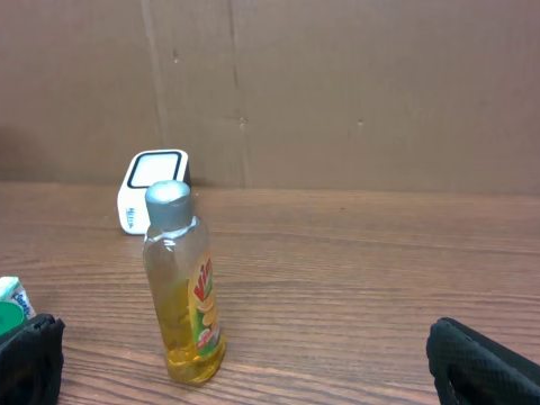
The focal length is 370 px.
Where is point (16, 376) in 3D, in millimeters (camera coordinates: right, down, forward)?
(-54, 37, 75)

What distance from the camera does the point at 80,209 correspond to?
60.4cm

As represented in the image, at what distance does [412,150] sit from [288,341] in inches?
14.96

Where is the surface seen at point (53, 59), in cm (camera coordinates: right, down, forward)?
(-38.3, -25.4, 62.3)

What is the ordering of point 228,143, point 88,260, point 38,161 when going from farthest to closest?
point 38,161, point 228,143, point 88,260

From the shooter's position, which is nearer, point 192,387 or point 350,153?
point 192,387

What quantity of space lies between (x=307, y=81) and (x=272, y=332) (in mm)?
381

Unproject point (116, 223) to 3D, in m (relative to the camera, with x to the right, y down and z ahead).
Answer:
(-0.236, 0.032, 0.550)

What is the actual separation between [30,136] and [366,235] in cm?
66.1

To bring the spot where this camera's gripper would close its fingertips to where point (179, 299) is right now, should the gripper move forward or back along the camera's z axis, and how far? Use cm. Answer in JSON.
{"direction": "forward", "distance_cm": 16.3}

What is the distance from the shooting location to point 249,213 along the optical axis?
1.845 feet

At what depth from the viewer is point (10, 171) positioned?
29.39 inches

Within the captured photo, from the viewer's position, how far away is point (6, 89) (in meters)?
0.666

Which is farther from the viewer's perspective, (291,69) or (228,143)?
(228,143)

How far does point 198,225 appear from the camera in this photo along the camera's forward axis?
0.262 m

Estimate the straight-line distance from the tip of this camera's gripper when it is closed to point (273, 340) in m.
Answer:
0.253

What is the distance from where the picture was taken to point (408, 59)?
1.712 feet

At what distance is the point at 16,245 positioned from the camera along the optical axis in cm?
50.3

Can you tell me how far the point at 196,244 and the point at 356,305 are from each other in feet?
0.633

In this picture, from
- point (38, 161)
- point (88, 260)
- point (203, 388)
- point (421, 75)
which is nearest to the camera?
point (203, 388)

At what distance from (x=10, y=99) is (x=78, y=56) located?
0.611 ft

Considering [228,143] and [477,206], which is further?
[228,143]

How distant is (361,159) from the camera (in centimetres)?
59.5

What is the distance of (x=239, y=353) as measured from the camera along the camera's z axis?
1.048 ft

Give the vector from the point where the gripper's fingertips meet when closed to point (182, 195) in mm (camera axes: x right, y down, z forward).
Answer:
(-54, -39, 147)

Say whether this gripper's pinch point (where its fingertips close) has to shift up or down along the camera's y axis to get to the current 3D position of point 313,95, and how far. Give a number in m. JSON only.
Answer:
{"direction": "up", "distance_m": 0.201}

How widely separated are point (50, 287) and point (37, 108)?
421mm
